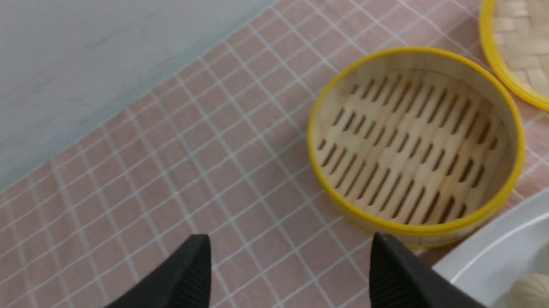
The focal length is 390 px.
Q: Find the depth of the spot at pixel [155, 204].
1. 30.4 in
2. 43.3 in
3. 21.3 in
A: 3
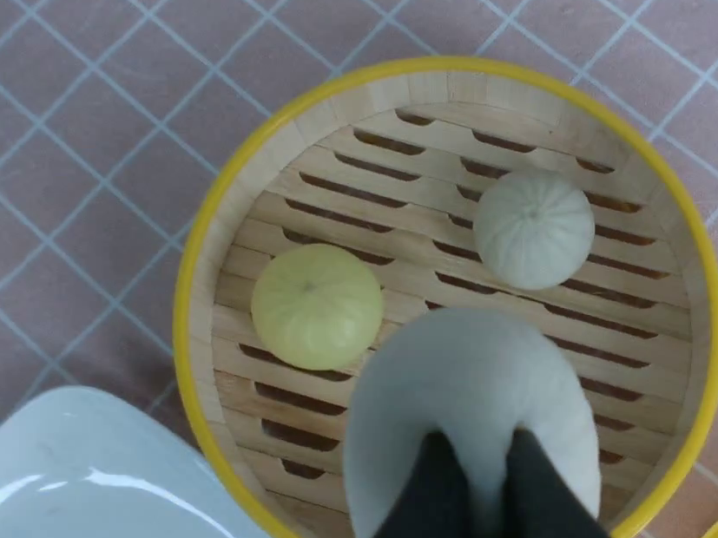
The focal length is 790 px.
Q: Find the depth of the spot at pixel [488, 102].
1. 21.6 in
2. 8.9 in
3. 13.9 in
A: 3
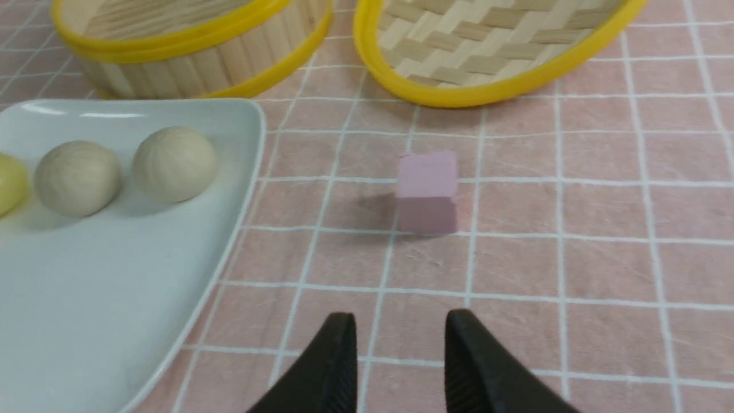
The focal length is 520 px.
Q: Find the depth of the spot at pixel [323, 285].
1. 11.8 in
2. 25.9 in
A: 1
